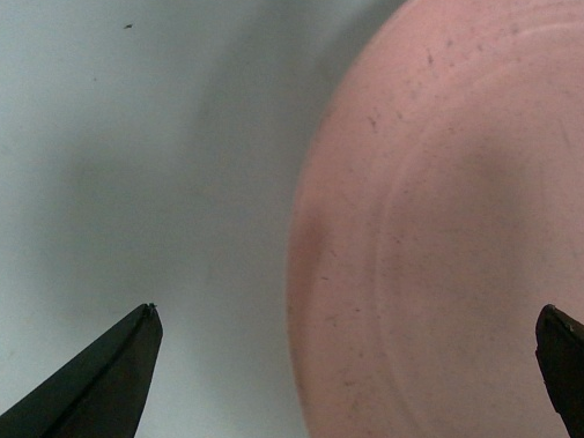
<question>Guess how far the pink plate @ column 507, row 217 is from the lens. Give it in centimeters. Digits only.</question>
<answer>15.5</answer>
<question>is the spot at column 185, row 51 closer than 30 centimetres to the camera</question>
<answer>Yep.</answer>
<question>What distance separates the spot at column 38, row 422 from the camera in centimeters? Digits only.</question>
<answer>6.7</answer>
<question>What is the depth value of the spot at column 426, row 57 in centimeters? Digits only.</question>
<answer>14.0</answer>
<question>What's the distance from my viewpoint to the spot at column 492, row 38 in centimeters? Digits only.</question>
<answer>14.8</answer>
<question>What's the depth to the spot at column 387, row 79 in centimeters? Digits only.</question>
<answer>13.5</answer>
